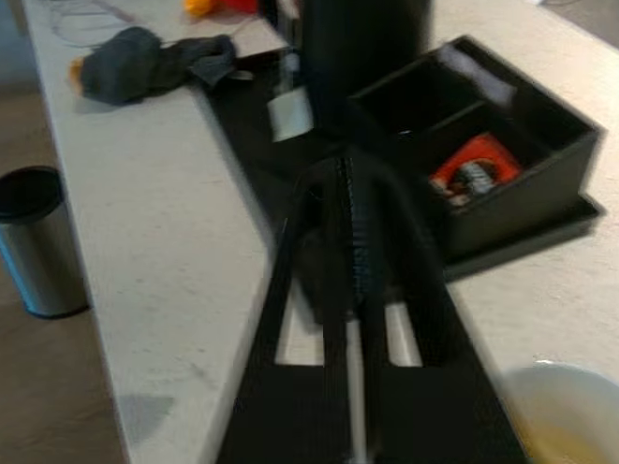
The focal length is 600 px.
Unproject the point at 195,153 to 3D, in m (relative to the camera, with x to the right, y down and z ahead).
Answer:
(-0.109, -0.075, 0.572)

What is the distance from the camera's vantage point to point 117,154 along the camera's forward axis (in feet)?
1.897

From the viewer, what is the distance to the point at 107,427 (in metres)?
1.298

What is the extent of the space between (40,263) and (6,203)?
15.9 cm

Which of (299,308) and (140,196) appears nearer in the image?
(299,308)

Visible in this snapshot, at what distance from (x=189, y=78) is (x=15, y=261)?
3.072 feet

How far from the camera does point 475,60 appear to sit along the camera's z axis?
1.641ft

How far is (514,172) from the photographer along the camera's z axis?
44.2 cm

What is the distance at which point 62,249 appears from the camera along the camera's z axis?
140.8 cm

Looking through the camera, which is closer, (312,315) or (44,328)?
(312,315)

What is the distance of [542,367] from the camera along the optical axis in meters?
0.288

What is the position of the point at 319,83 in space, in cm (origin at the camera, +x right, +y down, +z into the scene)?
(0.9, -13.6, 54.9)

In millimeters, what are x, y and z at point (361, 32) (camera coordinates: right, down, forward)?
(43, -167, 498)

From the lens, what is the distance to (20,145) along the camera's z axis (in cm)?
197.7

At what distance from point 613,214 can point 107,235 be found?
0.413m

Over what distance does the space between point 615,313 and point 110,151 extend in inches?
17.98

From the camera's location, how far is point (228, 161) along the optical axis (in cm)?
56.3

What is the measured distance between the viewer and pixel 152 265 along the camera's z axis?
47.6 centimetres

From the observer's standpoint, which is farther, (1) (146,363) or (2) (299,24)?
(2) (299,24)

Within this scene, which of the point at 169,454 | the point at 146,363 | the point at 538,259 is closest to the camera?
the point at 169,454

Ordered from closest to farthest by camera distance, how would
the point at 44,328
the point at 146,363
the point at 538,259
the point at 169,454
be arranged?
the point at 169,454
the point at 146,363
the point at 538,259
the point at 44,328

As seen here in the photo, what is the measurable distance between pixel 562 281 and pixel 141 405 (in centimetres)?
30.6

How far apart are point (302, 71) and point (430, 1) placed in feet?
0.440
